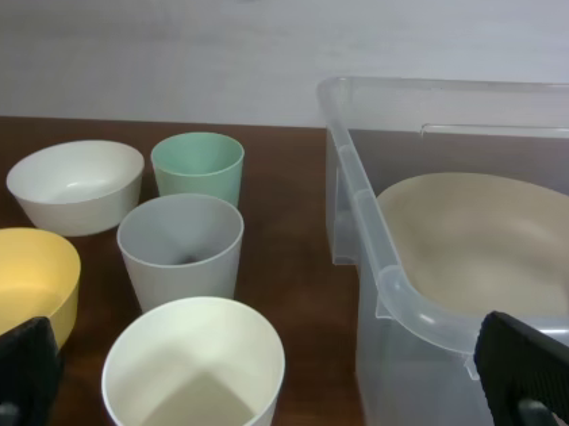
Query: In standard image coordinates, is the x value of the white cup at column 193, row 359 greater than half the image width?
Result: no
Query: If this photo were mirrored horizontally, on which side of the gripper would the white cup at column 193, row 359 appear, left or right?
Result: right
